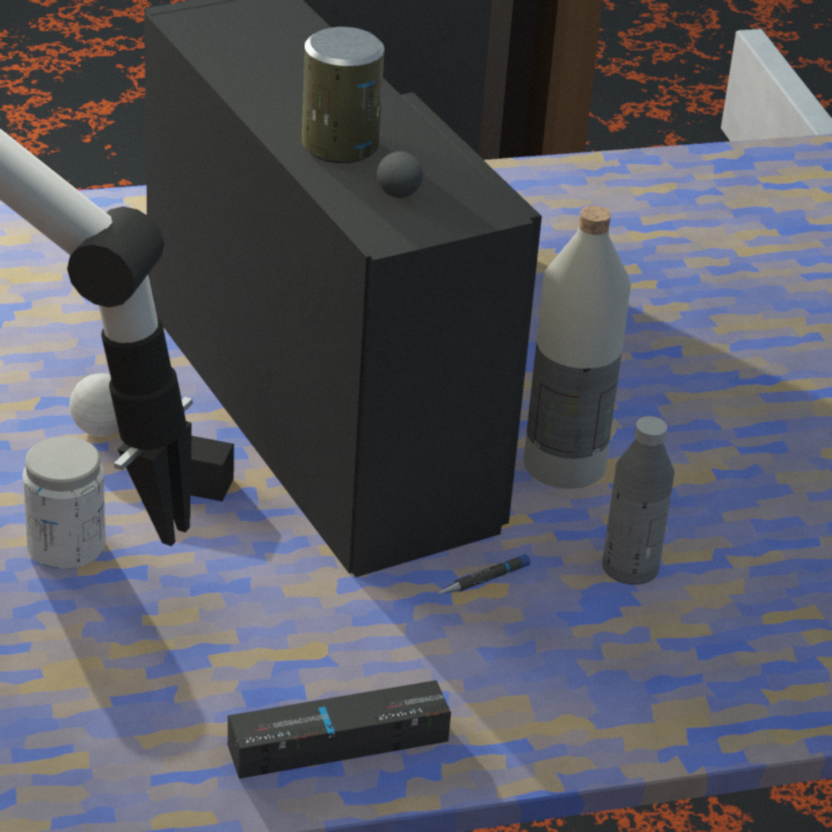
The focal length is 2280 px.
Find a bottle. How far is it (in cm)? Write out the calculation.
Position in the image: (639, 506)
Opposite edges: (612, 496), (668, 504)
Apparent size = √((668 − 612)² + (504 − 496)²) = 57 px
True size ≈ 5.6 cm
Depth = focal length × true size / apparent size = 2280 × 5.6 / 57 = 224.0 cm
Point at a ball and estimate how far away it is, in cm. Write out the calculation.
Position in the image: (94, 406)
Opposite edges: (87, 377), (96, 436)
Apparent size = √((96 − 87)² + (436 − 377)²) = 60 px
True size ≈ 6.3 cm
Depth = focal length × true size / apparent size = 2280 × 6.3 / 60 = 239.4 cm
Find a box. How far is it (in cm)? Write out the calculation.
Position in the image: (338, 729)
Opposite edges: (228, 747), (449, 710)
Apparent size = √((449 − 228)² + (747 − 710)²) = 224 px
True size ≈ 20.1 cm
Depth = focal length × true size / apparent size = 2280 × 20.1 / 224 = 204.6 cm
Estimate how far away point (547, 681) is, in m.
2.155
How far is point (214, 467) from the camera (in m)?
2.318
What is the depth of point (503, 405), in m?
2.223
